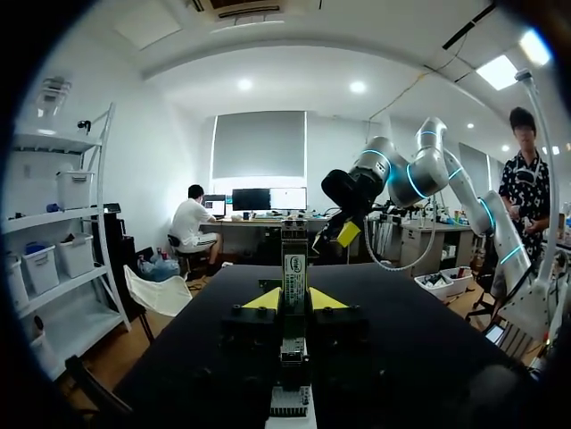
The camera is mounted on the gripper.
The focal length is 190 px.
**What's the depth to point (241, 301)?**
1.5 feet.

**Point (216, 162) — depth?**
10.0 feet.

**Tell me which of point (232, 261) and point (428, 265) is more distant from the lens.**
Point (232, 261).

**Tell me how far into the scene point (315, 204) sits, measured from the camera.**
9.9 feet.

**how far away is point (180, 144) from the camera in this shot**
8.2 feet.

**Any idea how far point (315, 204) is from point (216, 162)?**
6.2 feet.

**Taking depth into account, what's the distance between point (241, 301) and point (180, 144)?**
10.0 feet.

